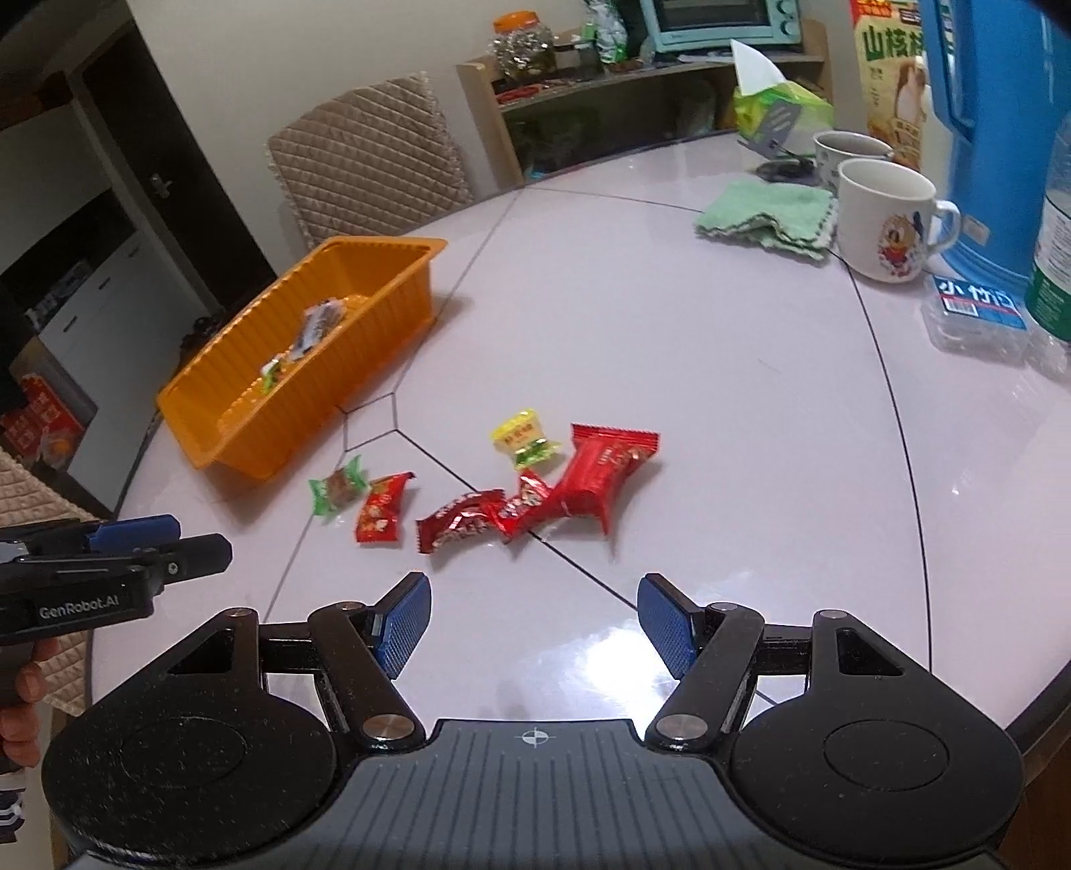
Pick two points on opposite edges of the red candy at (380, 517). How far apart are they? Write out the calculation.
True size ≈ 4.5 cm
Edge pixels: (374, 545), (390, 474)
Size in pixels = √((390 − 374)² + (545 − 474)²) = 73 px
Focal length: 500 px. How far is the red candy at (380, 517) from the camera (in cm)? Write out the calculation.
Depth = focal length × true size / size in pixels = 500 × 4.5 / 73 = 30.8 cm
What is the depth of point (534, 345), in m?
0.37
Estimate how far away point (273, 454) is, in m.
0.36
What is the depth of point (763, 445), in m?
0.27
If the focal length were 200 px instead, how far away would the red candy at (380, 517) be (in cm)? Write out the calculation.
Depth = focal length × true size / size in pixels = 200 × 4.5 / 73 = 12.3 cm
